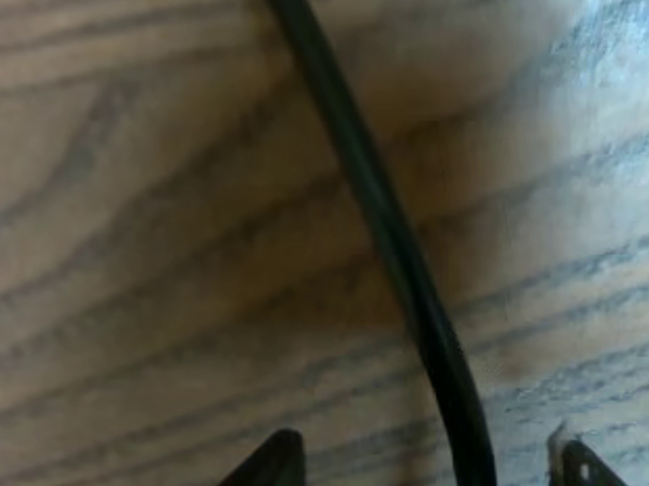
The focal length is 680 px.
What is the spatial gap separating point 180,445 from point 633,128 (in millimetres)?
96

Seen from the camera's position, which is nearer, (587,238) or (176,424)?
(587,238)

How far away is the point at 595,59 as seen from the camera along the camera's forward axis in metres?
0.10

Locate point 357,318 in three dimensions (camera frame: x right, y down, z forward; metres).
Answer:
(0.006, 0.013, 0.116)

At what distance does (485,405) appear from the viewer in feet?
0.38

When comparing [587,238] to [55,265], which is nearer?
[587,238]

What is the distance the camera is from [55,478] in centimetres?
13.6

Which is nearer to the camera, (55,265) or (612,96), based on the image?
(612,96)

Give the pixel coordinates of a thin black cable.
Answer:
(380, 209)

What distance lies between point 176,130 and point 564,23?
0.211 ft

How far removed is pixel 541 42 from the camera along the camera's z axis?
0.10 meters

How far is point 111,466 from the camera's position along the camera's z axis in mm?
133

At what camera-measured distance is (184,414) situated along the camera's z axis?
5.01 inches

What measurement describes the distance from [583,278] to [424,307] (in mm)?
27

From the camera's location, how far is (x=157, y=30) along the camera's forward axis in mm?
113

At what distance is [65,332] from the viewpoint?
0.13m

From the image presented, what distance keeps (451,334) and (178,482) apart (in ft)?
0.19

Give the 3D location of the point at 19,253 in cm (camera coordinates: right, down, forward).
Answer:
(-5.2, 0.2, 12.7)
